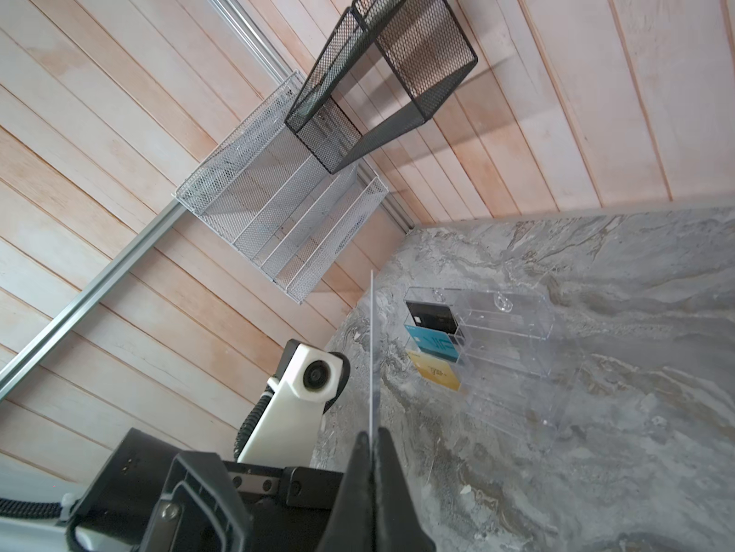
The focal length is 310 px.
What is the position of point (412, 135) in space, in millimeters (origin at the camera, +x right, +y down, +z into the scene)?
(91, -270, 622)

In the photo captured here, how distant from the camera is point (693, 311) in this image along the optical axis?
0.918ft

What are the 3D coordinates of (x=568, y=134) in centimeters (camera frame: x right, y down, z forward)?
(27.3, -18.1, 41.2)

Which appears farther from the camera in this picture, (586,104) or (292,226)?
(292,226)

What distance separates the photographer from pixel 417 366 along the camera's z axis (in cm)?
45.5

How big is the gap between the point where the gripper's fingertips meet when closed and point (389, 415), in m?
0.40

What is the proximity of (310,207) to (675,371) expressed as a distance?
64.0 cm

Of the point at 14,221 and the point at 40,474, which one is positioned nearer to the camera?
the point at 14,221

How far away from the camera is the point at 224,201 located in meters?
0.64

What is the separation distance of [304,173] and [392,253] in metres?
0.33

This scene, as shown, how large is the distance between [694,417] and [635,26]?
0.34 m

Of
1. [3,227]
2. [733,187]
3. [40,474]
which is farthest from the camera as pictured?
[40,474]

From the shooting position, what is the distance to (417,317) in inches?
17.28

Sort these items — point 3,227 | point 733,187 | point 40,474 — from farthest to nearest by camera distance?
1. point 40,474
2. point 3,227
3. point 733,187

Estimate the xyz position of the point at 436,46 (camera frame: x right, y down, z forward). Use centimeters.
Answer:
(10.1, -31.6, 44.6)

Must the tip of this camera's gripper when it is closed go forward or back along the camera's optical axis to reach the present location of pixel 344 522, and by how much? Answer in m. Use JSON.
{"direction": "back", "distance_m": 0.033}

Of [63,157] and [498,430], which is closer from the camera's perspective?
[498,430]

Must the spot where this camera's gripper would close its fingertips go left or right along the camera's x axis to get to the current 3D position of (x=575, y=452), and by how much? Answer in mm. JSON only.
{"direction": "right", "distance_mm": 187}

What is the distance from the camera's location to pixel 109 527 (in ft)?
0.67

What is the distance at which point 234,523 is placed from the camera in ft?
0.39

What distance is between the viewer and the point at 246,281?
2.410 ft

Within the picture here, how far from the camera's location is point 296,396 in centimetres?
22.0

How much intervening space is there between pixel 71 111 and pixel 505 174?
0.81 metres

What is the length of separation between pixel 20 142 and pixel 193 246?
0.32 m

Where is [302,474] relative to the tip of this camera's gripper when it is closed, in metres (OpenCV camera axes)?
(-0.042, 0.072, 0.107)

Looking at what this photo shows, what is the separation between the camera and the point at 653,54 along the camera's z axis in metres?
0.30

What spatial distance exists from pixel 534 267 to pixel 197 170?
581mm
